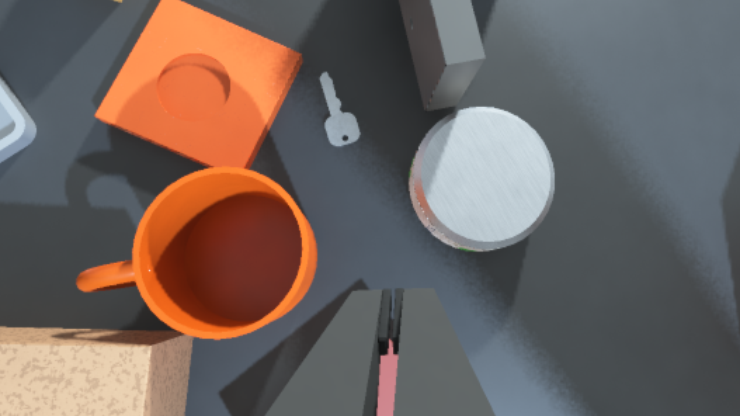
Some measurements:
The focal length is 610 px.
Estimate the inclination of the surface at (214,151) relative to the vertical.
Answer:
Approximately 90°
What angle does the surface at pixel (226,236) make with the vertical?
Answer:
Approximately 90°
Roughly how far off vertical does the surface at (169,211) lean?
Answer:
Approximately 0°
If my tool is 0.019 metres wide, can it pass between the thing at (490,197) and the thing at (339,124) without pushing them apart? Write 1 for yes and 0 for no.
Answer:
1
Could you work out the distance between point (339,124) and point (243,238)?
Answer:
Approximately 0.089 metres
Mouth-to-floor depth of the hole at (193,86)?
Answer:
Approximately 0.004 metres
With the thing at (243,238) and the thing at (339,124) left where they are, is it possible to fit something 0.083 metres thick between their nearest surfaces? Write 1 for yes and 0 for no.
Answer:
0
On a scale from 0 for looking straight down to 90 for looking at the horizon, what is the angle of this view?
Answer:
Approximately 7°
